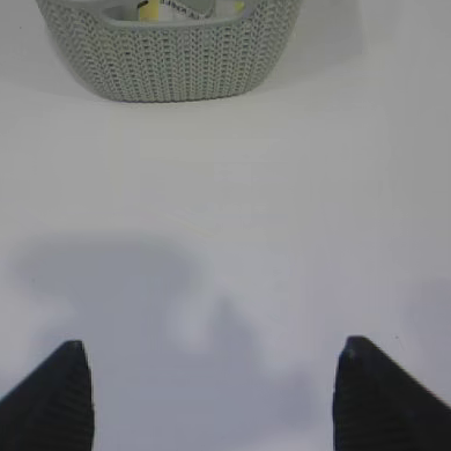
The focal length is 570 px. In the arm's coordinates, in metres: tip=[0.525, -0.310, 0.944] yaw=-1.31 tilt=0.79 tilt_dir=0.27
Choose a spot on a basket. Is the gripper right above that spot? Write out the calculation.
Basket: at (133, 60)
Spot straight below the gripper: (207, 408)
Offset right in the image ≈ -0.038 m
Offset up in the image ≈ 0.180 m
Image right, in the arm's axes = (cos(yaw), sin(yaw)) = (cos(-1.31), sin(-1.31)) = (0.258, -0.966)
Image up, in the arm's axes = (-sin(yaw), cos(yaw)) = (0.966, 0.258)
Move = offset right · image right + offset up · image up = -0.038 · (0.258, -0.966) + 0.180 · (0.966, 0.258) = (0.164, 0.083) m
Target = tip + move = (0.525, -0.310) + (0.164, 0.083) = (0.689, -0.227) m
Length of the move = √(0.164² + 0.083²) = 0.184 m
Lined up (within 0.02 m)? 0.184 ≥ 0.02, so no
